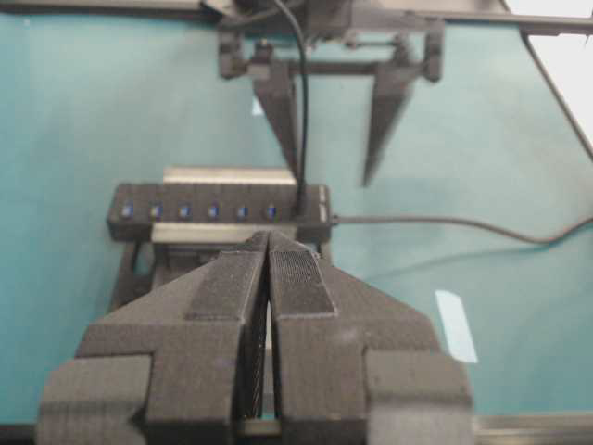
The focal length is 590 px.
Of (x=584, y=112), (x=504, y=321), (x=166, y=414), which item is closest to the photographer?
(x=166, y=414)

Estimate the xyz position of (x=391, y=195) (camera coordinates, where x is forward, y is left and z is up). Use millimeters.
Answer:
(531, -95, 21)

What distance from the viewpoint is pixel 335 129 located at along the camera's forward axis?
59.9 cm

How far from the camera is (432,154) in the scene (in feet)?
1.887

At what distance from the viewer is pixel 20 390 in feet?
1.260

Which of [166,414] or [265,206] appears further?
[265,206]

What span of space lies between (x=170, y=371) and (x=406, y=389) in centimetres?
2.9

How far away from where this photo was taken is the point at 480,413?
385 millimetres

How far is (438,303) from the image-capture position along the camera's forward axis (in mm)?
446

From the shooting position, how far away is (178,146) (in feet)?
1.873

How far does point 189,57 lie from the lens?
0.687 meters

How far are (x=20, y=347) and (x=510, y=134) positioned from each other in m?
0.490

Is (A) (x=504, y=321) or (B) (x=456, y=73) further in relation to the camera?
(B) (x=456, y=73)

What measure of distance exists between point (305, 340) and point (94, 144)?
0.531 metres

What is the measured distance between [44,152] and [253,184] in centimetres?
23.0

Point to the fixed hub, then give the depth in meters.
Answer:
(218, 211), 0.434 meters

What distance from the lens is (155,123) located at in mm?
595

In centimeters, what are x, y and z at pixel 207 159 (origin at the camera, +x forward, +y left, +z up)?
(55.7, 7.4, 5.6)
